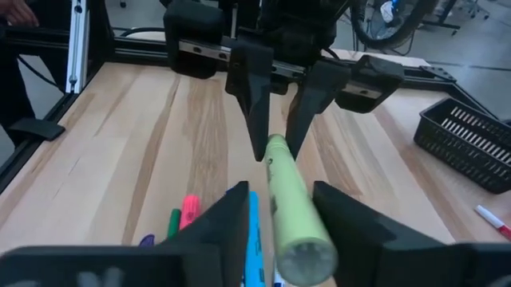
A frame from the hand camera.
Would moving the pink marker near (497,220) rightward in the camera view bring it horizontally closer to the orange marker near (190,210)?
no
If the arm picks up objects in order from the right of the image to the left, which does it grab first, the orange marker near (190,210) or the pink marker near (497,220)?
the pink marker
